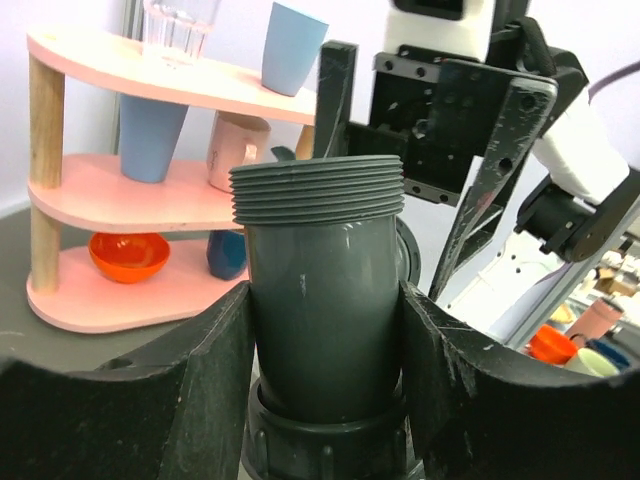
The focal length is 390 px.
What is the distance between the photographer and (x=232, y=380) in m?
0.105

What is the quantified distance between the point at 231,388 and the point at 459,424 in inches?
2.28

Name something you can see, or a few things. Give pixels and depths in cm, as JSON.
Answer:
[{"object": "dark grey T-shaped fitting", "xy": [322, 290], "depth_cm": 11.1}]

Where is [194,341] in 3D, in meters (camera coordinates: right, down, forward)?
(-0.030, 0.023, 0.089)

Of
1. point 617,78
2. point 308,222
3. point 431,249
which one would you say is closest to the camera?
point 308,222

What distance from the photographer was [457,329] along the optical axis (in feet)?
0.320

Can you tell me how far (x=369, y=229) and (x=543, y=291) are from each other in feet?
2.798

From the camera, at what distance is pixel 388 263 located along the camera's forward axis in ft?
0.392

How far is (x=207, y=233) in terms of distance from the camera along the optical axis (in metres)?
0.810

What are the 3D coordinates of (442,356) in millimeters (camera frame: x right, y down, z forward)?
(27, 27, 89)

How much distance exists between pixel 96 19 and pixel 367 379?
2.840 ft

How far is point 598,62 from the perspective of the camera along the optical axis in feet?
2.105

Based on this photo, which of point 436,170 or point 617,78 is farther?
point 617,78

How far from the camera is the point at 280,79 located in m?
0.542

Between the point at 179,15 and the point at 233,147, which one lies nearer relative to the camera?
the point at 179,15

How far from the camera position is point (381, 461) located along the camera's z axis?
0.381ft

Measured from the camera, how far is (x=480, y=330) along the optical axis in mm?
557

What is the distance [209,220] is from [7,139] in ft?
1.378
